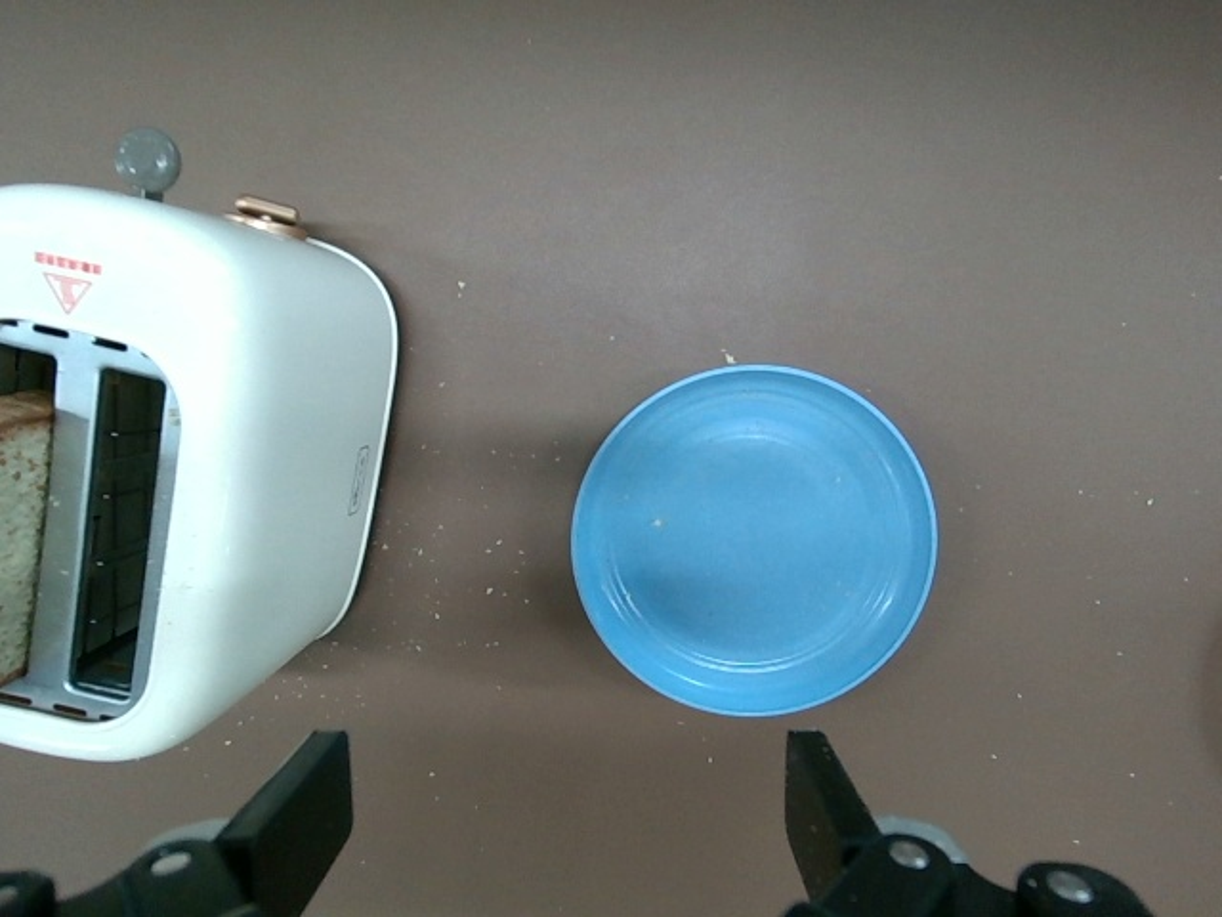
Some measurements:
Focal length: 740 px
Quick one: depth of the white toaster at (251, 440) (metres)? 0.281 metres
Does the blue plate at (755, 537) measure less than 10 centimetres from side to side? No
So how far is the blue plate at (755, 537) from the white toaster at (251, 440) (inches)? 10.5 inches
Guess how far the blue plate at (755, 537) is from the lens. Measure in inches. 16.7 inches
